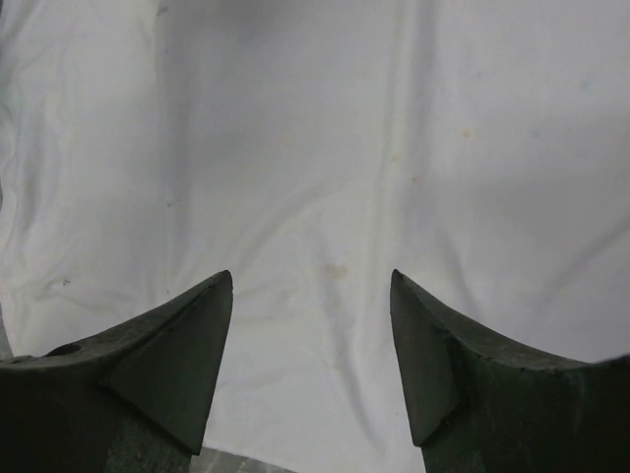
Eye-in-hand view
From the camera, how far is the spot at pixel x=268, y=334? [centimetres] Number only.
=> 31
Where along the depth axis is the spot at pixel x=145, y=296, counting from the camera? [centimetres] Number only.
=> 36
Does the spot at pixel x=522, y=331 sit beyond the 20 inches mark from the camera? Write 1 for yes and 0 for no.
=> 0
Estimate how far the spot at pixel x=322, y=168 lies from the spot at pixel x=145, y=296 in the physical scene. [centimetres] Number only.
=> 21
